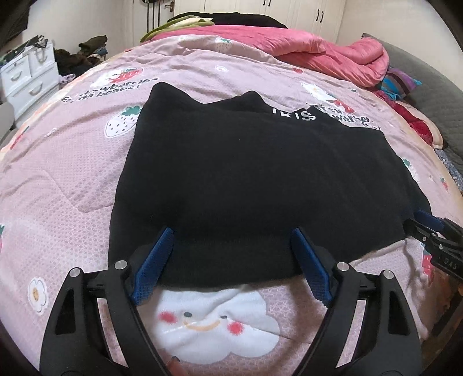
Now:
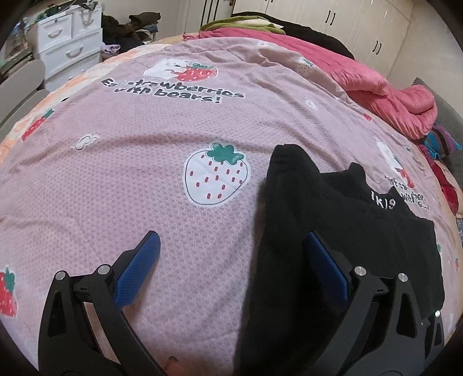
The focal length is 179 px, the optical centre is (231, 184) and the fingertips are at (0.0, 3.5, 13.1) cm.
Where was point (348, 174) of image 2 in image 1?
[237, 99]
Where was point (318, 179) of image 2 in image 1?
[189, 102]
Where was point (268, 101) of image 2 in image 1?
[178, 76]
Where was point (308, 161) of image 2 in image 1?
[176, 91]
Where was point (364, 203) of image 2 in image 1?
[256, 113]
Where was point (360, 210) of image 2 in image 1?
[249, 117]
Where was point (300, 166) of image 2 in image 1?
[165, 95]
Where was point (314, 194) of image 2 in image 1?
[184, 109]
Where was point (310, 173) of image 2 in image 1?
[178, 99]
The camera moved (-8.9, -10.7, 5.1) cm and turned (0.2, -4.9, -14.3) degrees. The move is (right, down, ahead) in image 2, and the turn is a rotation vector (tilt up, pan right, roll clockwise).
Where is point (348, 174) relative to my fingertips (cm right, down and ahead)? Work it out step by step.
In image 1: (237, 99)
Lens distortion: too large to triangulate
Depth by eye ≈ 19.5 cm
Right of the camera ≈ 15.2 cm
Down from the camera ≈ -1.2 cm
Offset = (right, down, depth) - fingertips = (15.2, -1.2, 19.5) - (0.0, 3.5, 13.1) = (15.2, -4.7, 6.4) cm
Between the fingers? no
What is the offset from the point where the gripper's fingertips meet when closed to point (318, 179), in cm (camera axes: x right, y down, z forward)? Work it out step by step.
In image 1: (189, 102)
Lens distortion: too large to triangulate
Depth by eye ≈ 15.9 cm
Right of the camera ≈ 8.4 cm
Down from the camera ≈ -0.5 cm
Offset = (right, down, depth) - fingertips = (8.4, -0.5, 15.9) - (0.0, 3.5, 13.1) = (8.4, -4.0, 2.8) cm
Between the fingers? no
